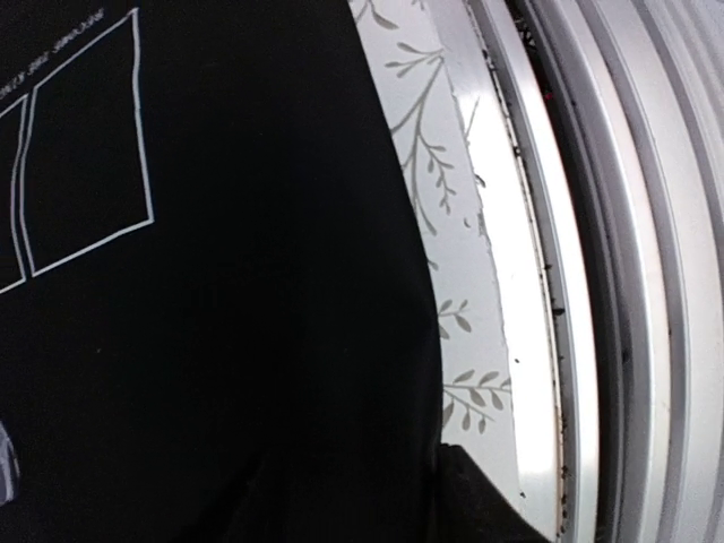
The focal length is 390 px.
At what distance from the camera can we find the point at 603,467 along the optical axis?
4.14 inches

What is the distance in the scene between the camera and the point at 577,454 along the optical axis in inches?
4.15

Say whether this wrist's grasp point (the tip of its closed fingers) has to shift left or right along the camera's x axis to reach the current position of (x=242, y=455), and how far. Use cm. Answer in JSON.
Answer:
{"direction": "left", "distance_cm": 3.4}

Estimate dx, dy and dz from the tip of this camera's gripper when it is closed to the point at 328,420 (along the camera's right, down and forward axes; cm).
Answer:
(-0.9, -1.0, 0.6)

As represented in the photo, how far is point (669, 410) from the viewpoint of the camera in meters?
0.096

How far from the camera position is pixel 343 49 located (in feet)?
0.362

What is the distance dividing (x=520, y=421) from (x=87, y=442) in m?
0.151

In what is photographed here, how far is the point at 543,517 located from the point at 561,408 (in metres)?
0.040

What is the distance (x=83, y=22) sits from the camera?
0.406ft

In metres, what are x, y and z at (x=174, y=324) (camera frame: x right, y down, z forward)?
(-0.055, 0.017, 0.106)

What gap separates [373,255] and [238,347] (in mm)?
46

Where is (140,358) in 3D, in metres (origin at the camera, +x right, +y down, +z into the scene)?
(-0.069, 0.029, 0.107)

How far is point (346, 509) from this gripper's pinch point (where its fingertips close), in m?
0.019

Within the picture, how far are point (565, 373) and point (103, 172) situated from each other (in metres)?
0.171

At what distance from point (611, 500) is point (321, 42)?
7.48 inches

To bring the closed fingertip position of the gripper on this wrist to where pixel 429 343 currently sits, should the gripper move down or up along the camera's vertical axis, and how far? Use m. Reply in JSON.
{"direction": "up", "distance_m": 0.031}

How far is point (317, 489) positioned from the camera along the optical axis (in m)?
0.098

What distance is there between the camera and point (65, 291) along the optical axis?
0.374 feet

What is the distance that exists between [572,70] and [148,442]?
19.2 cm

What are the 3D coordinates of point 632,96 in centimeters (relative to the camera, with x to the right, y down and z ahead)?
(9.6, -6.0, 10.3)

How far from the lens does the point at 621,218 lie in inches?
4.13

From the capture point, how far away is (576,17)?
0.106 metres
